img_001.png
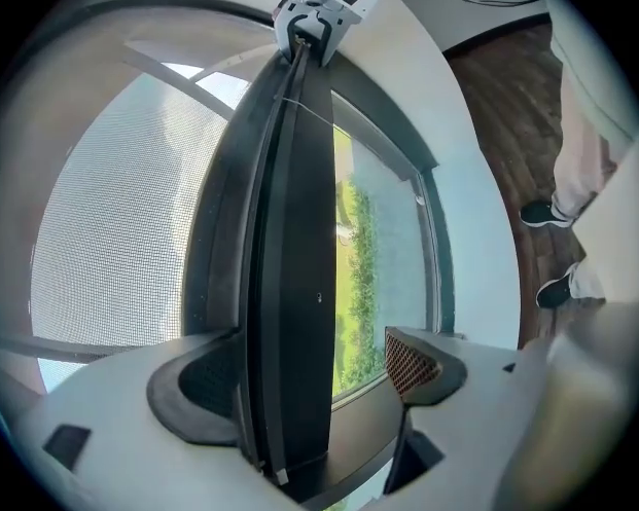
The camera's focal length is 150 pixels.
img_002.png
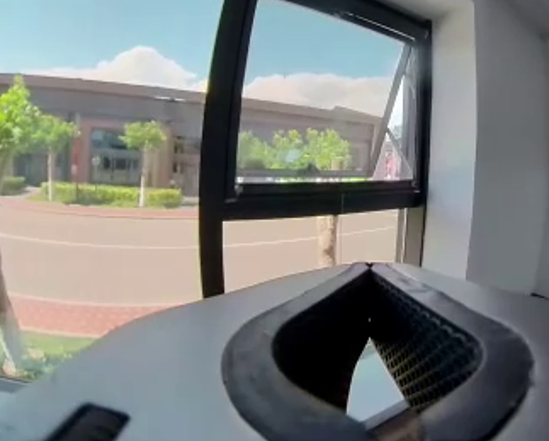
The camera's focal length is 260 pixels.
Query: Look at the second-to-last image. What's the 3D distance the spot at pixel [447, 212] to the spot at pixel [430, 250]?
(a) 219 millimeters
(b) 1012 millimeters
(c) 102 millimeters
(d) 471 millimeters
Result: (a)
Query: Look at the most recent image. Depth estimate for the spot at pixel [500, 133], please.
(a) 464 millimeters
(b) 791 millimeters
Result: (b)
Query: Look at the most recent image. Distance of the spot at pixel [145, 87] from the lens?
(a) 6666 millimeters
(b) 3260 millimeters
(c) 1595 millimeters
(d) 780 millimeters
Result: (d)
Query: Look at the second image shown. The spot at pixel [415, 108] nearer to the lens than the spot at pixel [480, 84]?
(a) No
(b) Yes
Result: (a)
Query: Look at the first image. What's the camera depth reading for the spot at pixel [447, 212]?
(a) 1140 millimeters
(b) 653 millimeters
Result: (b)
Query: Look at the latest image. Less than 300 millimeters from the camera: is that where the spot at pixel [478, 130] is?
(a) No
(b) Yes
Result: (a)
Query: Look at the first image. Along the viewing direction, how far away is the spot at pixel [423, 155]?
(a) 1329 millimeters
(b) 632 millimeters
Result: (b)
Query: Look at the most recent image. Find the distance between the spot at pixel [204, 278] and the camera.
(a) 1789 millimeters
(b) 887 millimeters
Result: (b)
